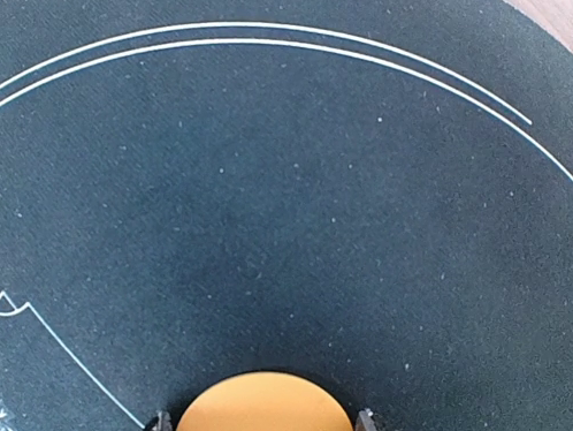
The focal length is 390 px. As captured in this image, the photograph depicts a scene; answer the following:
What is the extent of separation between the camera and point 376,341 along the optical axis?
9.8cm

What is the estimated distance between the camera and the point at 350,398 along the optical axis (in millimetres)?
95

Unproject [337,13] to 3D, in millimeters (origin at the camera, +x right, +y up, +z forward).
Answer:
(17, 63, 110)

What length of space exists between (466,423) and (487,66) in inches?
4.43

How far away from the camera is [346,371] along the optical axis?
0.315 ft

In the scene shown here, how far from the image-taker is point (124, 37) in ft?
0.338

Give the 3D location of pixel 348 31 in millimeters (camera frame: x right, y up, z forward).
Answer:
(19, 56, 109)

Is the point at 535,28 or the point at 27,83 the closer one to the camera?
the point at 27,83

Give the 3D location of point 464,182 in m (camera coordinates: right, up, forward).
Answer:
(0.052, 0.010, 0.106)

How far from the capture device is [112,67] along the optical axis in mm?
101

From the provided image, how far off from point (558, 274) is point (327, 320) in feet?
0.261

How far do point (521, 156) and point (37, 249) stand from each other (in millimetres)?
148

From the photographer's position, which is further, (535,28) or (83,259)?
(535,28)

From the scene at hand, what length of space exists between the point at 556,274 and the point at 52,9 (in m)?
0.188

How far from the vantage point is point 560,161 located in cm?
11.1

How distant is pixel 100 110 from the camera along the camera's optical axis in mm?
99

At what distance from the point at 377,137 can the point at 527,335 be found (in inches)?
3.02

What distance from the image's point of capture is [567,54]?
0.390ft

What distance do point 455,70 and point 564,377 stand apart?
10.8 cm

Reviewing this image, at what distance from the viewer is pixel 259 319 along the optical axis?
0.096 meters
